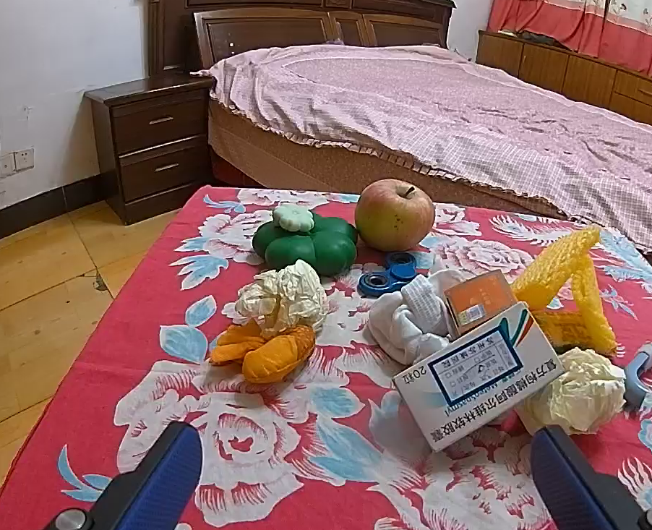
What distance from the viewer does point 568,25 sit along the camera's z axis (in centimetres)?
261.6

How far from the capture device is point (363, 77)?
165.2 centimetres

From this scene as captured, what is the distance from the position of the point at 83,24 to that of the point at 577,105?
230.8 cm

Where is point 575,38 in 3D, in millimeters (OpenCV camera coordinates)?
(1783, -1738, 2611)

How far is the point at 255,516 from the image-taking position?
199 millimetres

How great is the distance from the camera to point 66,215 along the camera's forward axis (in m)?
1.713

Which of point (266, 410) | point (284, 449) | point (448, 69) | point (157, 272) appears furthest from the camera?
point (448, 69)

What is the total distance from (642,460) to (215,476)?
26.9 centimetres

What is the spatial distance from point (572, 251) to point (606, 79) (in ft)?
10.079

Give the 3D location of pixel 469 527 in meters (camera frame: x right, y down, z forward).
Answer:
(0.072, 0.135, 0.192)

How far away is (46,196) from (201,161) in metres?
0.717

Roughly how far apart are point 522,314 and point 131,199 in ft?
5.371

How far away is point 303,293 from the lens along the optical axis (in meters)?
0.298

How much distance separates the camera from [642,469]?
210mm

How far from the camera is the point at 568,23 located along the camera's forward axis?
2614 millimetres

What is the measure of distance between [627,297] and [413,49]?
7.517ft

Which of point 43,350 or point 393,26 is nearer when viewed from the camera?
point 43,350

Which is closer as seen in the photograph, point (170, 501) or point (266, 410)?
point (170, 501)

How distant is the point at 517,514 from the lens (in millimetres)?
195

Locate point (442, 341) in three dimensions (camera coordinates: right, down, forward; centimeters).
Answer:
(7.1, 4.6, 26.2)

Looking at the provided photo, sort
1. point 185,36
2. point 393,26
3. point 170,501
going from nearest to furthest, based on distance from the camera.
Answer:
point 170,501 < point 185,36 < point 393,26

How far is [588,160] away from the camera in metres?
1.042

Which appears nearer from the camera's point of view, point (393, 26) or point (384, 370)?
point (384, 370)
